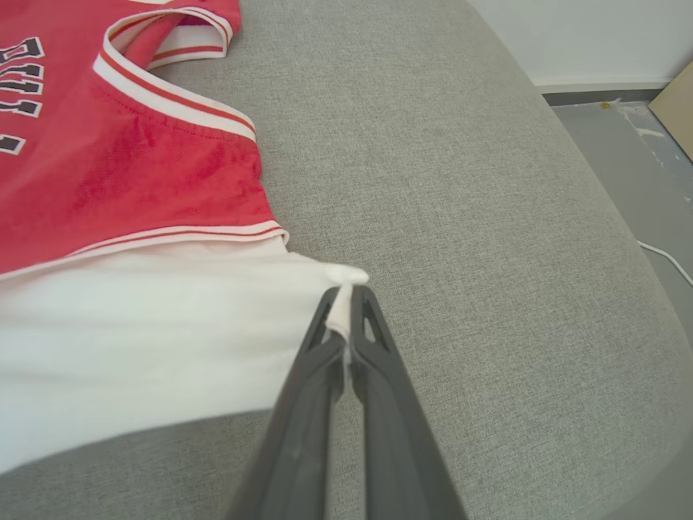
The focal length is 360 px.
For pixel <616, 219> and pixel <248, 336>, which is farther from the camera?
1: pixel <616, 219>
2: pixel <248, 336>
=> 1: pixel <616, 219>
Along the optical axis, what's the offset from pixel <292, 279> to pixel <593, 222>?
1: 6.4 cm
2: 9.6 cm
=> 2: 9.6 cm
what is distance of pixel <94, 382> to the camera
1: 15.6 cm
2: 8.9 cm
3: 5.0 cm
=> 1: 15.6 cm
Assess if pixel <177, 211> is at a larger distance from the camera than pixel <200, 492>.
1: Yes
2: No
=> 1: Yes
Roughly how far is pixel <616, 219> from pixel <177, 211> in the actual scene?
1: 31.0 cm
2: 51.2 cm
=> 1: 31.0 cm
